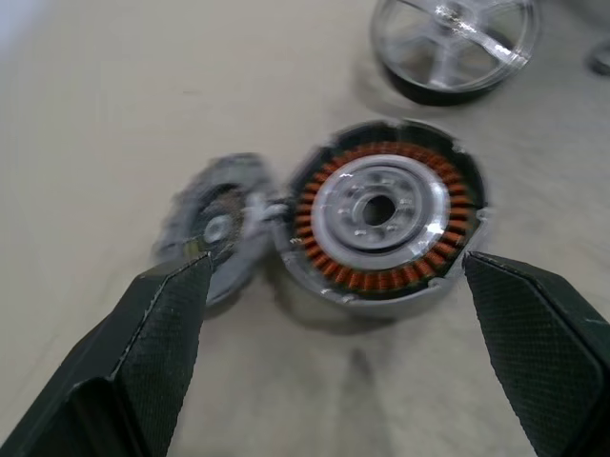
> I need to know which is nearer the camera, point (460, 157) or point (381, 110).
Point (460, 157).
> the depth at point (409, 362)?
Roughly 6.1 inches.
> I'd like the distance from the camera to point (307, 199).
Roughly 7.1 inches.
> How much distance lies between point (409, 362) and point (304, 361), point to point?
Roughly 1.8 inches.
